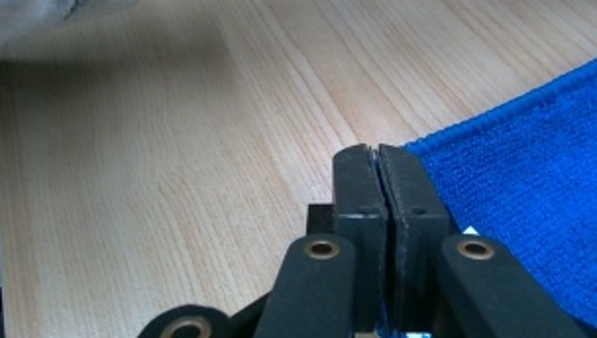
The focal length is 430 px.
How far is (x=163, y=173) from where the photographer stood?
0.151 m

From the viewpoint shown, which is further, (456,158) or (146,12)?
(146,12)

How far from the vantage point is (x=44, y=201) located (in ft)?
0.496

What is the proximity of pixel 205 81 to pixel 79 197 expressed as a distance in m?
0.060

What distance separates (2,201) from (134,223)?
0.049 meters

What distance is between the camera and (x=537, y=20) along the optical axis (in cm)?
16.6

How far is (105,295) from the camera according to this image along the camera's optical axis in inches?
5.19

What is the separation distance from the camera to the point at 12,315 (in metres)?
0.132

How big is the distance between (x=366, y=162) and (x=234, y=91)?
0.276 feet

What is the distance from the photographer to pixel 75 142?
0.162 meters

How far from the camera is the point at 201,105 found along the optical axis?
6.45 inches

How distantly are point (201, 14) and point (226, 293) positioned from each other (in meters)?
0.123

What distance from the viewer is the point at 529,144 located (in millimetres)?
134

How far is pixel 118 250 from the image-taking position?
13.9 cm

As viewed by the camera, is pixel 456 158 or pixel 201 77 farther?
pixel 201 77

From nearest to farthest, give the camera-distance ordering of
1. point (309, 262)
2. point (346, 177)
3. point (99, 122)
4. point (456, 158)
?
point (309, 262) < point (346, 177) < point (456, 158) < point (99, 122)

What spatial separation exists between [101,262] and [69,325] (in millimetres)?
19

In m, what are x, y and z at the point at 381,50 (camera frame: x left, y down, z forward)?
(-0.034, -0.048, 0.167)

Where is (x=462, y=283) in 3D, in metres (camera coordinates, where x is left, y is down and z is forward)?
(-0.024, 0.017, 0.060)

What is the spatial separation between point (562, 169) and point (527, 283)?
0.085m

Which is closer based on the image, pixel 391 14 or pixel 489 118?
pixel 489 118

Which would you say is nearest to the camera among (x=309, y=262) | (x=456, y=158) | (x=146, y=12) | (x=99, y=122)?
(x=309, y=262)

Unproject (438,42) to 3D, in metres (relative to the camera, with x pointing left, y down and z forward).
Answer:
(-0.057, -0.051, 0.166)
